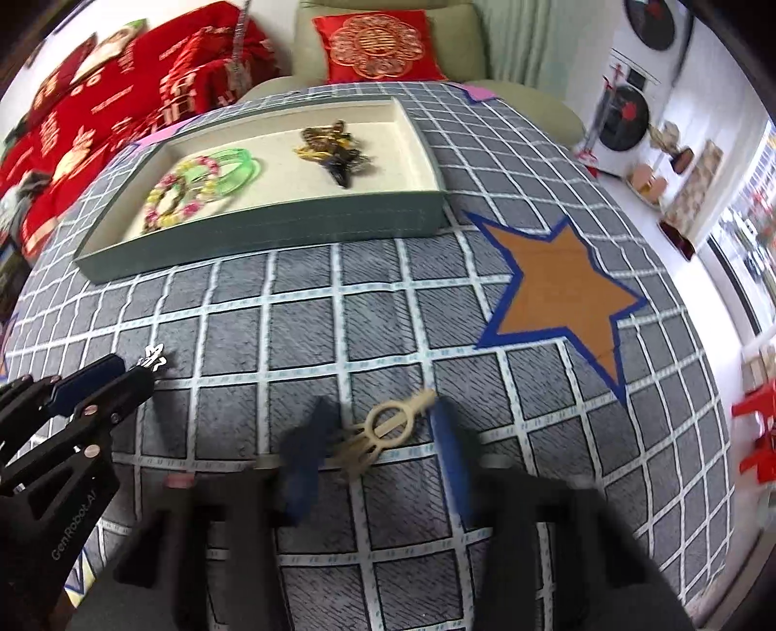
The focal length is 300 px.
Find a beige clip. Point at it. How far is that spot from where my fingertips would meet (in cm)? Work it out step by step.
Where the fingertips would meet: pixel (382, 413), depth ~ 12.9 cm
Beige clip: pixel (364, 448), depth ~ 11.8 cm
Forward = object depth - fingertip depth = 11.8 - 12.9 = -1.1 cm
Right of the fingertips ~ -0.7 cm
Down from the fingertips ~ 1.2 cm
Straight-line distance = sqrt(forward**2 + right**2 + down**2) = sqrt((-1.1)**2 + (-0.7)**2 + 1.2**2) = 1.8 cm
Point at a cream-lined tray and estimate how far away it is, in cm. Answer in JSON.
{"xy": [295, 205], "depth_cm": 14.7}
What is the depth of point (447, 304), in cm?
15.6
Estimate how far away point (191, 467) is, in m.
0.110
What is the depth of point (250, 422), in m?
0.124
